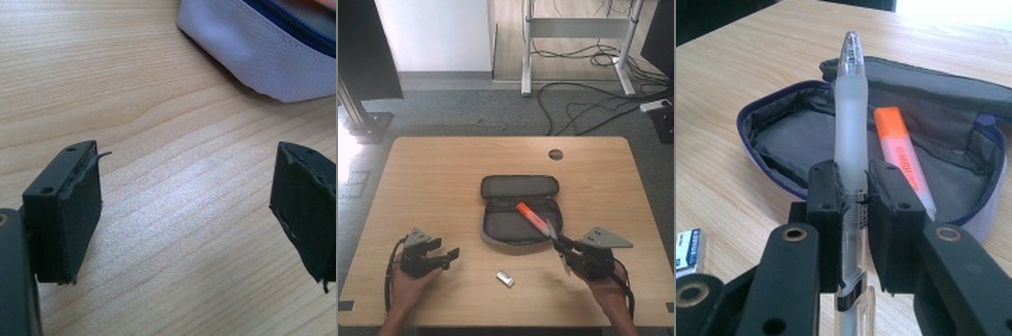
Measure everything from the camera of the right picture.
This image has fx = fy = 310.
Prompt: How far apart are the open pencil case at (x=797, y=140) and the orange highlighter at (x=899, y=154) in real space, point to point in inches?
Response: 3.9 inches

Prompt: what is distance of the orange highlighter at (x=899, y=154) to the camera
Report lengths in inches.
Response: 9.5 inches

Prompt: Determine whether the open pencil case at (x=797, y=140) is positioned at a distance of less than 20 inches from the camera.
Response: yes

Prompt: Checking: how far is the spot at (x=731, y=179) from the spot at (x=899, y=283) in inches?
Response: 8.9 inches

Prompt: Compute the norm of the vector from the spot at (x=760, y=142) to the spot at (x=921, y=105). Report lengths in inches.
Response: 5.9 inches

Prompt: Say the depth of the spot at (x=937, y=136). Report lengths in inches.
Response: 10.7 inches

